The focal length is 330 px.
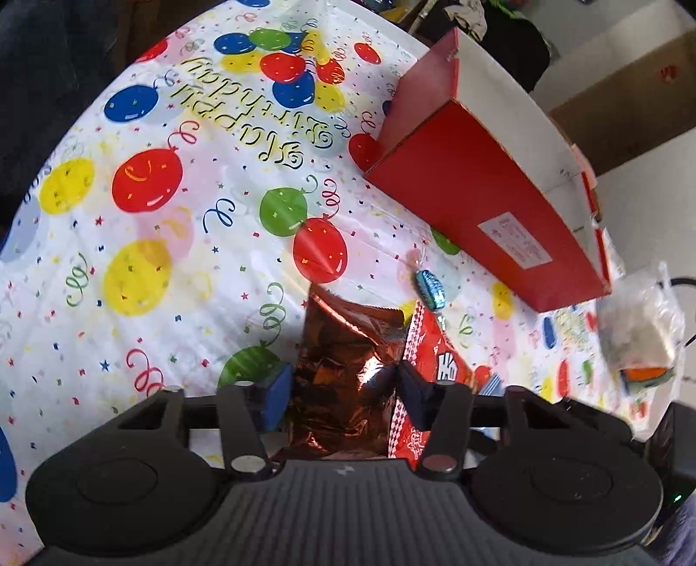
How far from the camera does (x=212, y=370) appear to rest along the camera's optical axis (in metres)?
0.165

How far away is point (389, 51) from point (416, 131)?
0.900 feet

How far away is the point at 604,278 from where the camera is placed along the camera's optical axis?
0.282 meters

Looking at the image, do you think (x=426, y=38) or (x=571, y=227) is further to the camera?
(x=426, y=38)

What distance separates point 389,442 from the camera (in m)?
0.140

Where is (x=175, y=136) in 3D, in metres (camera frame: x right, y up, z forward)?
(-0.117, 0.106, 0.185)

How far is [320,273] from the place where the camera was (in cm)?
21.6

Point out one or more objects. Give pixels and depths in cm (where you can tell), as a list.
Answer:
- bench [156,21]
- brown foil bag [348,361]: 13.3 cm

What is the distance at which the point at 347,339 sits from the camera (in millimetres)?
133

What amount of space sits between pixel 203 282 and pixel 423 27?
192.3cm

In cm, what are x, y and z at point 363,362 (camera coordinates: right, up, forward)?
(0.8, -3.0, 13.3)

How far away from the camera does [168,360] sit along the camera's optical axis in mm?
154

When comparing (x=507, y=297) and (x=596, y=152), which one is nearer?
(x=507, y=297)

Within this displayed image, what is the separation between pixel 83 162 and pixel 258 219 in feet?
0.431

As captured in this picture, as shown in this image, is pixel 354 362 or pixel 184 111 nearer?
pixel 354 362

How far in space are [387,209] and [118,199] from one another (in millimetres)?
204

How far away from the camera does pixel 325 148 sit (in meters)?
0.249

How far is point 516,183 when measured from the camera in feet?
0.677
